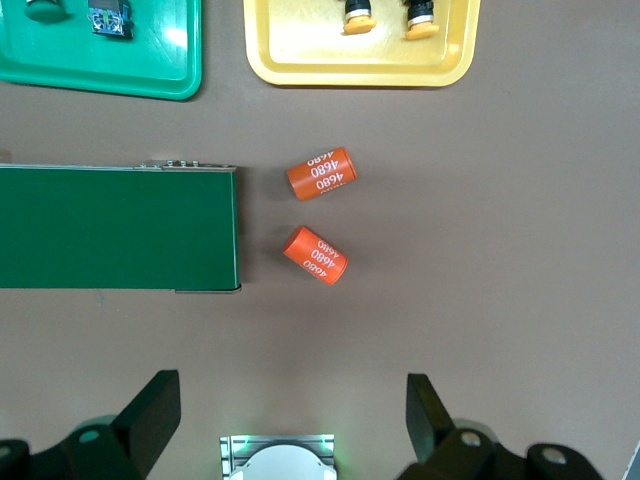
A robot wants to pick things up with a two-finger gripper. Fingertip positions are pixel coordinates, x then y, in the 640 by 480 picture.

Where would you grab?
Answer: [[311, 149], [330, 194]]

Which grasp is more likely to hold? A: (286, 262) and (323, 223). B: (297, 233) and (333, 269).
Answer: A

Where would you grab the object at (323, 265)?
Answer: [[300, 272], [331, 231]]

